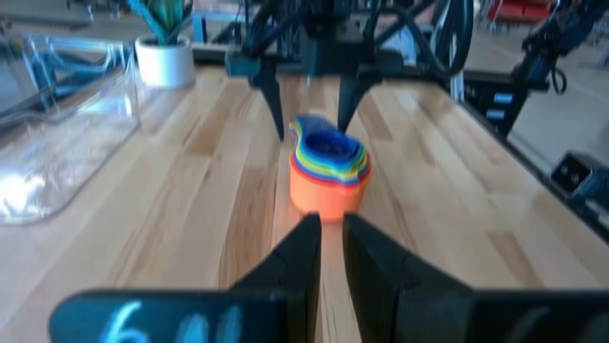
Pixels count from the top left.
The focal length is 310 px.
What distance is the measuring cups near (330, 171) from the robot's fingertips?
7.0 inches.
